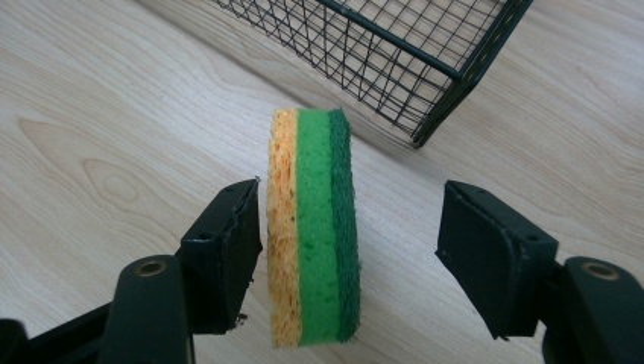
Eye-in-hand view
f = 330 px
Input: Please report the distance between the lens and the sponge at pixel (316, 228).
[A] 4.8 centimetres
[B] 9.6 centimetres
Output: [B]
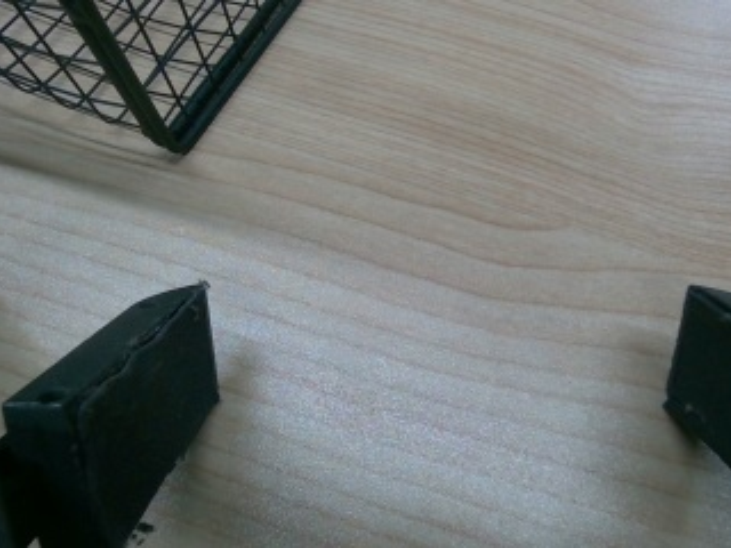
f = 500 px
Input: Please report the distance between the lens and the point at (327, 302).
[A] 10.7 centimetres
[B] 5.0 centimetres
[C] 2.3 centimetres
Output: [A]
